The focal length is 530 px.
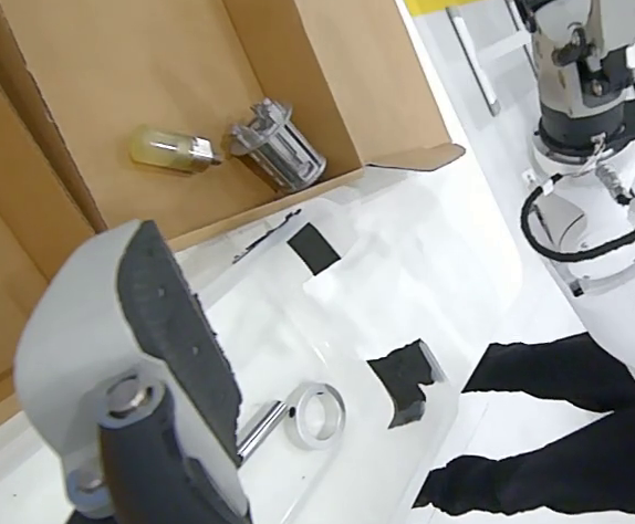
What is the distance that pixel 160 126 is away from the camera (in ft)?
1.31

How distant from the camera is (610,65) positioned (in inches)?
10.24

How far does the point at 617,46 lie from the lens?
0.24 m

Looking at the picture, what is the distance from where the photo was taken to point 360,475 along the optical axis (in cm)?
45.3

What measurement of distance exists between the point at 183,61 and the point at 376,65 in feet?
0.72

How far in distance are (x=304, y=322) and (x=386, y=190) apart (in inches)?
7.34

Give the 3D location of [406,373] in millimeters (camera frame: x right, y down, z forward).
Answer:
(68, 86, 407)

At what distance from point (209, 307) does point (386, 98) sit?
0.999 ft

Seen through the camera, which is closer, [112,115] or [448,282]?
[112,115]

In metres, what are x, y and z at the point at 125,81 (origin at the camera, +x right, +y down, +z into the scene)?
(-0.129, -0.123, 0.390)

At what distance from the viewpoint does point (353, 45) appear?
537 millimetres

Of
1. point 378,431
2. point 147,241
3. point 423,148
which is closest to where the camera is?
point 147,241

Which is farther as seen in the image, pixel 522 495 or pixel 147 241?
pixel 522 495

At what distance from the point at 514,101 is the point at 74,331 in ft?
8.74

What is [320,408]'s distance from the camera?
43.8cm

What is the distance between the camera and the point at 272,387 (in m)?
0.41

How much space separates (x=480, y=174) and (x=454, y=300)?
0.21 meters

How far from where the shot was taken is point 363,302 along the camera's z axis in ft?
1.65

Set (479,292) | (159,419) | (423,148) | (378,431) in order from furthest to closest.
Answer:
(479,292), (423,148), (378,431), (159,419)

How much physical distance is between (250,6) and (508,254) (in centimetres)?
47.4

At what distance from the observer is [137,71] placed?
0.40 metres

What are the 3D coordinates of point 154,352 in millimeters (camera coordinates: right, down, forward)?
(-25, 14, 90)
